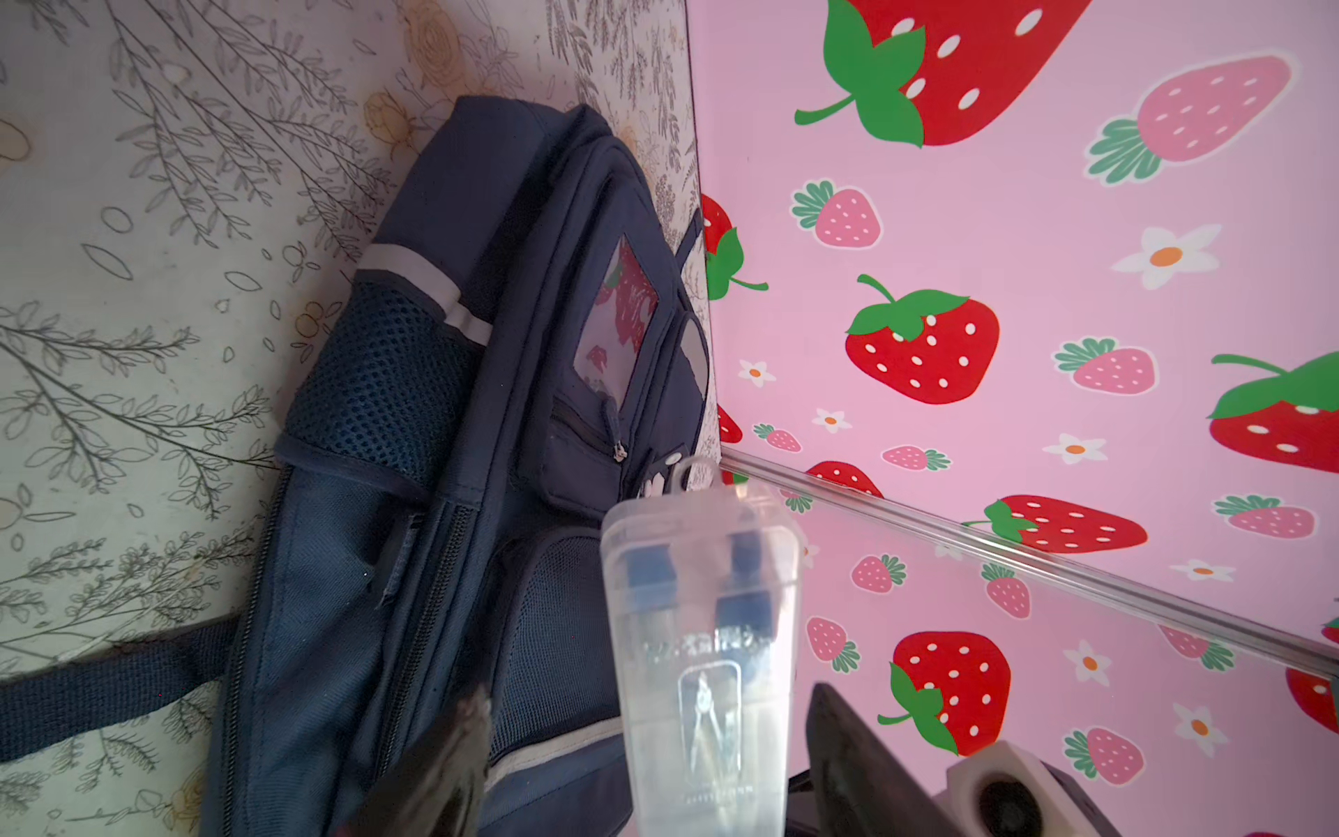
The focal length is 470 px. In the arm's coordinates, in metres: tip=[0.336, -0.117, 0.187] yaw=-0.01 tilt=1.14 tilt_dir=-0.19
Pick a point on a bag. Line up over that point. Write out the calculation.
Bag: pixel (499, 399)
Spot straight below the gripper: (156, 463)
Gap right in the image ≈ 0.085 m
Gap up in the image ≈ -0.007 m, after correcting for the viewing angle (in raw pixels, the point is above the landing spot)
Image right, in the arm's axes = (cos(yaw), sin(yaw)) = (cos(-0.01), sin(-0.01)) = (1.000, -0.010)
Image up, in the arm's axes = (-sin(yaw), cos(yaw)) = (0.010, 1.000)
Move = gap right × image right + gap up × image up = 0.085 × (1.000, -0.010) + (-0.007) × (0.010, 1.000) = (0.085, -0.008) m
New position = tip + move = (0.336, -0.117) + (0.085, -0.008) = (0.421, -0.125) m
Distance to move = √(0.085² + (-0.008)²) = 0.085 m
Lined up before moving (within 0.02 m)? 0.085 ≥ 0.02, so no
